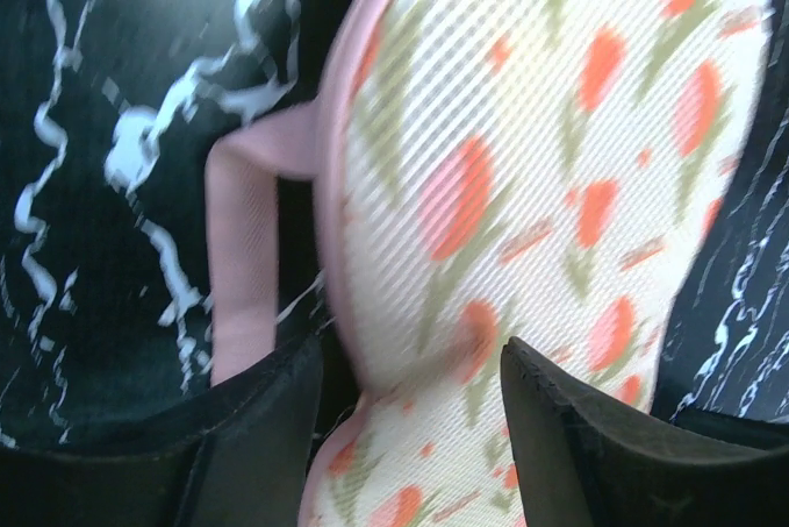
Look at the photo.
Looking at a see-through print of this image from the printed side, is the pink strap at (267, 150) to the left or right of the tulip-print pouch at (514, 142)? left
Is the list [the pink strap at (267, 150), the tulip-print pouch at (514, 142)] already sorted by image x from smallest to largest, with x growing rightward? yes
